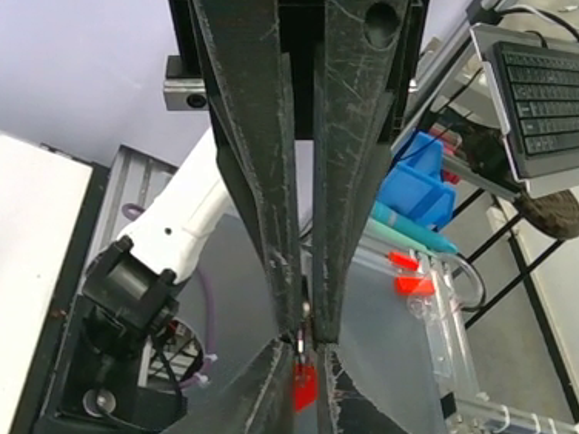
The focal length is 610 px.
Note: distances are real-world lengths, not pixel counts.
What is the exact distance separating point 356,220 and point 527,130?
0.549 meters

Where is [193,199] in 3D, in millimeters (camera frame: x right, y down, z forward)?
(-83, -14, 537)

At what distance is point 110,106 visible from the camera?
2.608 feet

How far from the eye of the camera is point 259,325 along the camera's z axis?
76.0cm

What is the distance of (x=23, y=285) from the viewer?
0.639 m

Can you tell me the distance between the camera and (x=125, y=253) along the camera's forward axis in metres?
0.537

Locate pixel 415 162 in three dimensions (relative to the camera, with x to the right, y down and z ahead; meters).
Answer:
(0.251, -0.107, 1.215)

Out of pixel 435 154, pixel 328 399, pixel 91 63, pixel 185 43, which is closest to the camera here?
pixel 328 399

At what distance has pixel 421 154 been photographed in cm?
121.1

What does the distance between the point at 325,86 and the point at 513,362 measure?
97.03 inches

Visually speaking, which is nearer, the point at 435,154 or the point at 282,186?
the point at 282,186

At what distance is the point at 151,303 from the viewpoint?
1.765ft

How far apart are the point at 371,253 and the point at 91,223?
44.6 centimetres

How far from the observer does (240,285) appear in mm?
793

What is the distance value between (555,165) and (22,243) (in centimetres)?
59.4

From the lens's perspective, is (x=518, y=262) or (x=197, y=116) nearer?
(x=197, y=116)

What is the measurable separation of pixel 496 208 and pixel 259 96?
288.7 centimetres

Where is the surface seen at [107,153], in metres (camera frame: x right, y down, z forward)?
(-0.245, -0.084, 0.843)

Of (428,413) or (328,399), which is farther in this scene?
(428,413)

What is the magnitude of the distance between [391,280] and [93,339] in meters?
0.508

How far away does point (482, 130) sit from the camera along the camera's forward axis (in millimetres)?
1475

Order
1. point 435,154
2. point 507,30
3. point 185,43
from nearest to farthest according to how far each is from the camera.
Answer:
point 185,43 → point 507,30 → point 435,154

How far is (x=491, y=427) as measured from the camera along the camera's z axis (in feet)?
2.697
